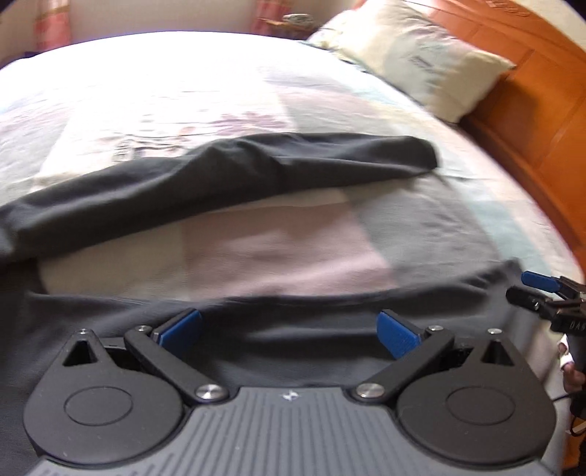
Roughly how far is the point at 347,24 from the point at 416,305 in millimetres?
1526

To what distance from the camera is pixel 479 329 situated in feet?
0.701

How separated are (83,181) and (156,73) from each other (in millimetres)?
423

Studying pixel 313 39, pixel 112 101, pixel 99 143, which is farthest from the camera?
pixel 313 39

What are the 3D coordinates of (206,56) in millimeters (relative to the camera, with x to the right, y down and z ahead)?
(-225, -511, 576)

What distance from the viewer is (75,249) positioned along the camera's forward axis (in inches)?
6.56

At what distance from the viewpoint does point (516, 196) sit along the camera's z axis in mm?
522

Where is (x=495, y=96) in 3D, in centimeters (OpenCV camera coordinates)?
(70.3, -51.7, 62.6)

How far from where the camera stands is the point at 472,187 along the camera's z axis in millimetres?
438

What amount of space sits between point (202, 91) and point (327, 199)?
317 mm

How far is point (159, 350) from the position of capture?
0.078 metres

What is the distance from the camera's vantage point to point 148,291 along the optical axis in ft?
0.561

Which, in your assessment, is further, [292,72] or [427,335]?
[292,72]

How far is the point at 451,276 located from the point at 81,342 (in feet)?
1.021

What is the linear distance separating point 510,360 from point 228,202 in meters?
0.232

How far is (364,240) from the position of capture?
0.259 meters

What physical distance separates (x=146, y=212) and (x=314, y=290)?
5.77 inches

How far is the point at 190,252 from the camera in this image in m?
0.202

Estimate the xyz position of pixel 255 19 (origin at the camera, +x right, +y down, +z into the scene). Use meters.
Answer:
(-0.282, -1.881, 1.660)

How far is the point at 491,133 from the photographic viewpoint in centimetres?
66.8

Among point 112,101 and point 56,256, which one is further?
point 112,101

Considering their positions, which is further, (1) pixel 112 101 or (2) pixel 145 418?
(1) pixel 112 101

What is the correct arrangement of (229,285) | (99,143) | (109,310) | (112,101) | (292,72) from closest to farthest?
(109,310), (229,285), (99,143), (112,101), (292,72)
